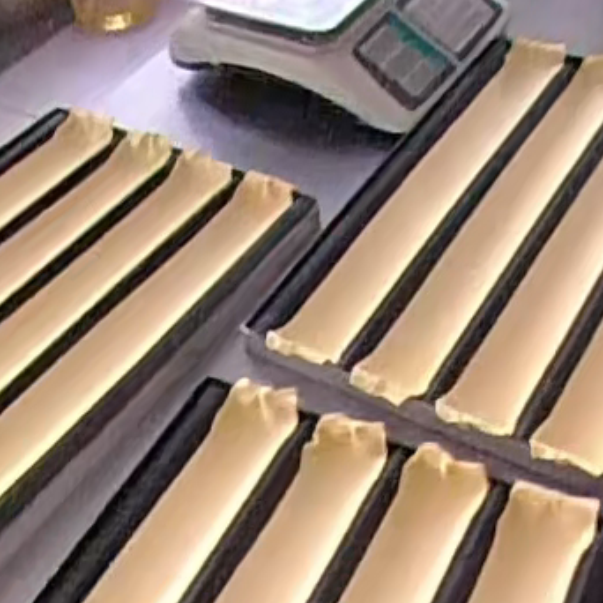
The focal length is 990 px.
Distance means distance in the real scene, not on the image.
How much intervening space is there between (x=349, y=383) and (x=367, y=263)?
235 mm

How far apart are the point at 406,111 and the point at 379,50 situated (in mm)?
89

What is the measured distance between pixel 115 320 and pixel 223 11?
1.554ft

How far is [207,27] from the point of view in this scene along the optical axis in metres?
1.28

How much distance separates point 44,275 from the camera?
1093 mm

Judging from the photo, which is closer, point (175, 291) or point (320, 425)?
point (320, 425)

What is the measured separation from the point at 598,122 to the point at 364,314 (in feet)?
1.35

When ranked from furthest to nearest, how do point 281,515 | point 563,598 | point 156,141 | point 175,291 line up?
1. point 156,141
2. point 175,291
3. point 281,515
4. point 563,598

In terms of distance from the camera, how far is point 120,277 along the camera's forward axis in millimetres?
1117

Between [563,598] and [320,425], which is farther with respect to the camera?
[320,425]

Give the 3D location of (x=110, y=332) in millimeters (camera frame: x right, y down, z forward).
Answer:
(-201, 33, 1031)

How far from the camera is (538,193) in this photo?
1.17 metres

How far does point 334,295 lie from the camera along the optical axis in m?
1.05

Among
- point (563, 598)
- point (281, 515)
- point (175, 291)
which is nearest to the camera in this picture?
point (563, 598)

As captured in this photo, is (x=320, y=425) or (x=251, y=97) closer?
(x=320, y=425)

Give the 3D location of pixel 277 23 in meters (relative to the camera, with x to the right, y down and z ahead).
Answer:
(-0.030, -0.345, 1.246)

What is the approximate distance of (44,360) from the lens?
992 millimetres

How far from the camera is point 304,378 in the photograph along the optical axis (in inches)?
36.94

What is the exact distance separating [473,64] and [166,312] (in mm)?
559

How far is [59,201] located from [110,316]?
0.873 ft

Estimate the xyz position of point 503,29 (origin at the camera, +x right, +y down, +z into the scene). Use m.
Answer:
(0.275, -0.370, 1.367)

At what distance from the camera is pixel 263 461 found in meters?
0.88

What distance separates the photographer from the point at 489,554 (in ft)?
2.63
